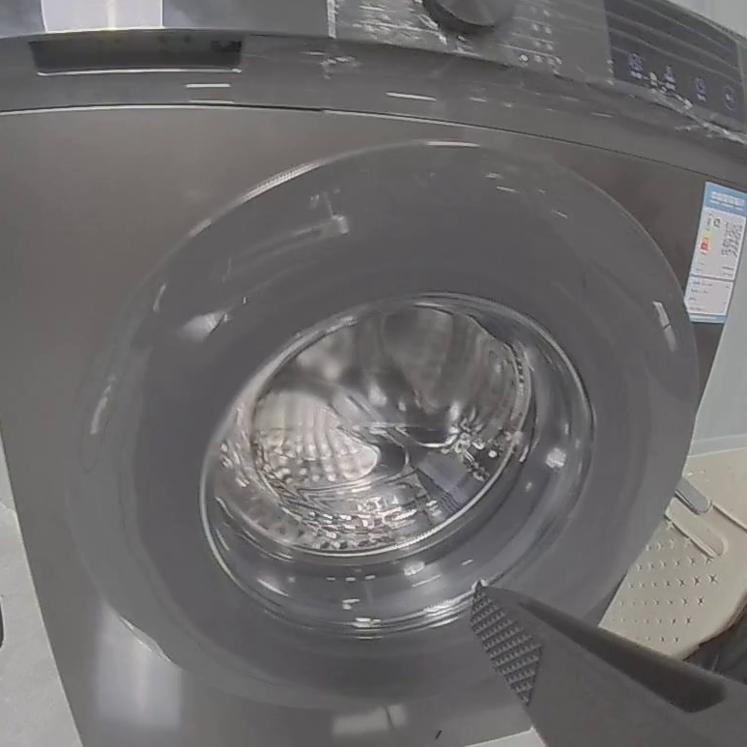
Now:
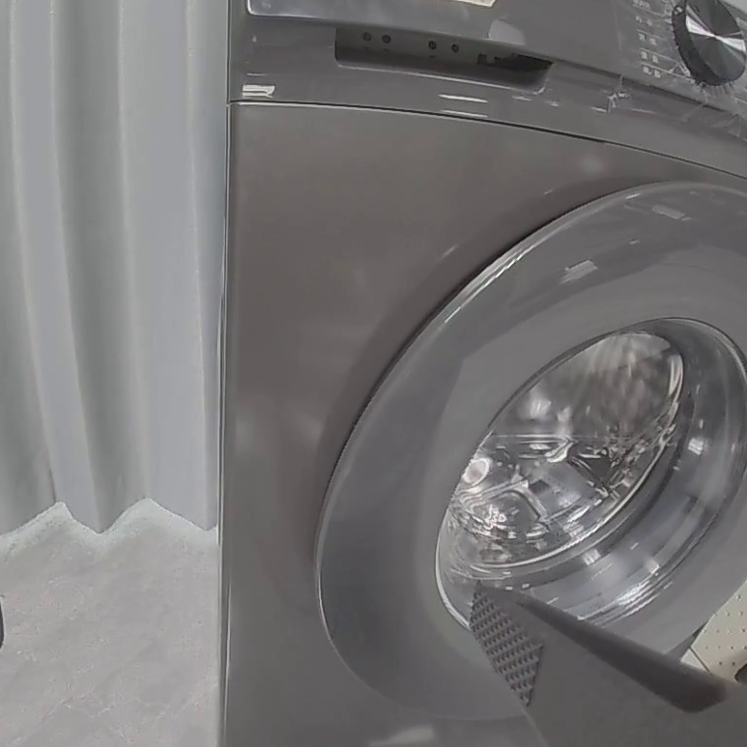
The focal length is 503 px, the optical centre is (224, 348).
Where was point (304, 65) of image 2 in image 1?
[11, 78]
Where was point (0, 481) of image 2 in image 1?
out of view
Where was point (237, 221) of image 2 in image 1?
out of view
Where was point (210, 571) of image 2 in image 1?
hidden
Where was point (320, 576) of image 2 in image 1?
[77, 538]
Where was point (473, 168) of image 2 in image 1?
[172, 152]
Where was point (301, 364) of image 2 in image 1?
[40, 340]
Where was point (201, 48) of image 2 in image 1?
hidden
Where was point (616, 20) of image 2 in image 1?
out of view
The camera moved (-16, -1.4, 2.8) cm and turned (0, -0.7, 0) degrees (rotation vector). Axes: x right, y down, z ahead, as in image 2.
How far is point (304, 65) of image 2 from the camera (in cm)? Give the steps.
Match in image 1: (11, 78)
Lens distortion: too large to triangulate
Estimated depth ≈ 22.9 cm
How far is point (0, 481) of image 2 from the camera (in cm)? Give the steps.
Match in image 1: out of view, so can't triangulate
Estimated depth ≈ 90.1 cm
